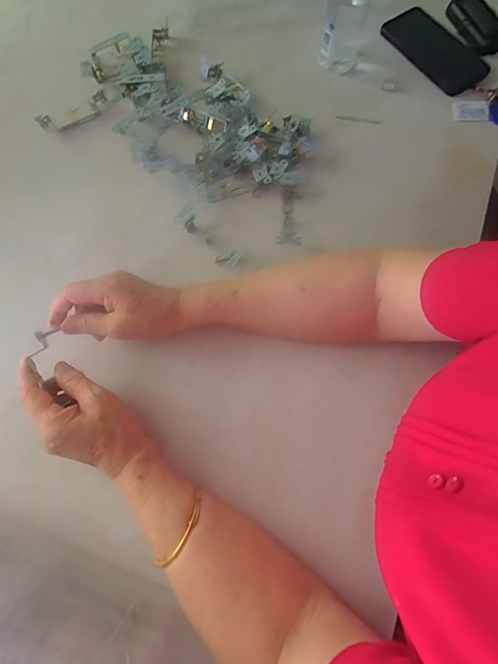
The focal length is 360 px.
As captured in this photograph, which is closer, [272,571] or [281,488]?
[272,571]

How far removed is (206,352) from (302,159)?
11.81 inches

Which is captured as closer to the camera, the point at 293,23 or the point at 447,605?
the point at 447,605

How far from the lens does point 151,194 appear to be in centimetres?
46.0

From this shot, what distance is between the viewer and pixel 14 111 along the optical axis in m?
0.524

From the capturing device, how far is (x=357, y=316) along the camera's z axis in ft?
1.281

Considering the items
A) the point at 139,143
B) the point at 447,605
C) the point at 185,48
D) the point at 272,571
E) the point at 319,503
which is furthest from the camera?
the point at 185,48

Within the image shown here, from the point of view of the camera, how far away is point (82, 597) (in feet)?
1.031

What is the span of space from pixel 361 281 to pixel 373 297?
23 mm

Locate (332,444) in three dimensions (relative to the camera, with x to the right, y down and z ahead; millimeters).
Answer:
(90, 120, 399)

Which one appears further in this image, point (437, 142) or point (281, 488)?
point (437, 142)

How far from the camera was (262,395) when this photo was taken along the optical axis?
1.356ft

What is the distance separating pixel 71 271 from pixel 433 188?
1.678 feet

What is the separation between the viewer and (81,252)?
473mm

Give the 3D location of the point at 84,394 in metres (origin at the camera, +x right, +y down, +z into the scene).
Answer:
(-0.162, 0.061, 0.354)

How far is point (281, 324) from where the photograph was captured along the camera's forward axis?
1.319 feet

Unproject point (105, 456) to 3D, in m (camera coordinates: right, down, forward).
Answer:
(-0.138, 0.118, 0.348)

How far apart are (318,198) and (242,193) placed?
10.3 cm

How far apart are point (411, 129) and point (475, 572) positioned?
526mm

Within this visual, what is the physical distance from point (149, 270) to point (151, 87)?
0.275 m

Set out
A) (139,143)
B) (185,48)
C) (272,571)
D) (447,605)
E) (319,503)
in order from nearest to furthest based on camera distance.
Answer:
(447,605) < (272,571) < (319,503) < (139,143) < (185,48)

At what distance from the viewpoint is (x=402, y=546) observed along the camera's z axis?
272 mm

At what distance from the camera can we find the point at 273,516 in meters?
0.380
